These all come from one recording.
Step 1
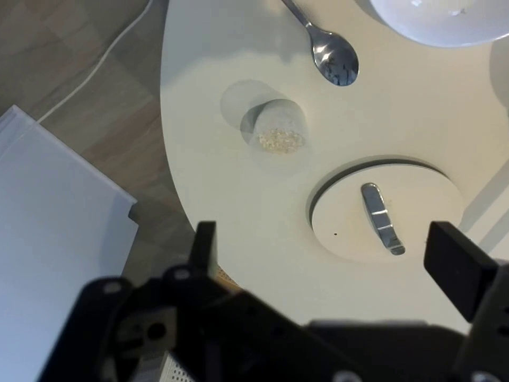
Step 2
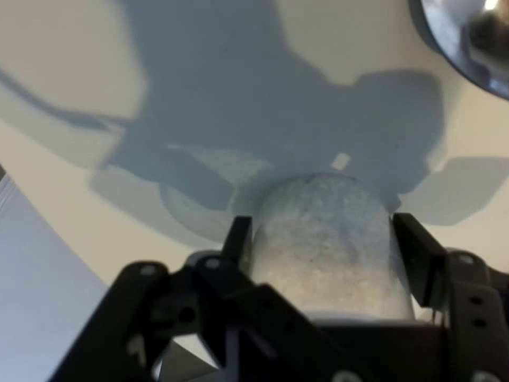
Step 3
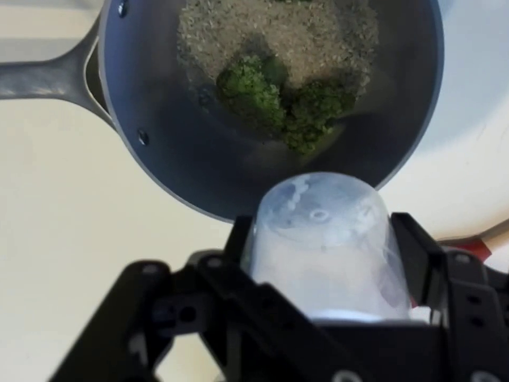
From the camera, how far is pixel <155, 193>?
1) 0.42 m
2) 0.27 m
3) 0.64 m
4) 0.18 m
1)
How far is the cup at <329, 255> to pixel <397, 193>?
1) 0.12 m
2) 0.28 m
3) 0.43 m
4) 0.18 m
2)
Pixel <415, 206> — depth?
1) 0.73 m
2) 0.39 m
2)
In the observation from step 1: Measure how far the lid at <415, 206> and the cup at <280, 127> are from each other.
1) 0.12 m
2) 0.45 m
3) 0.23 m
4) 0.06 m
3)
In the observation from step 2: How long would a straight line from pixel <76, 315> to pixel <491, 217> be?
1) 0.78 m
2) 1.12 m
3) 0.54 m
2)
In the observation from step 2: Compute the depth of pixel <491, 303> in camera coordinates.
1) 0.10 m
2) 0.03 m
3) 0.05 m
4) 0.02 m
1)
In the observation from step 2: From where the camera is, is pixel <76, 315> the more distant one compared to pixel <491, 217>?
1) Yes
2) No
1)
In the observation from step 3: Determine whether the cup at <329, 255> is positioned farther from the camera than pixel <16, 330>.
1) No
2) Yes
1)
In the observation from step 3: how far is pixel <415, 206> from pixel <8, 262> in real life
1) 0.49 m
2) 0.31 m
1)
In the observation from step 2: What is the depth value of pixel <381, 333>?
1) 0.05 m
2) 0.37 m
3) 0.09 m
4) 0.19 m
3)
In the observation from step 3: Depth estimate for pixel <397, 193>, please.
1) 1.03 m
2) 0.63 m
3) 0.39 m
3)
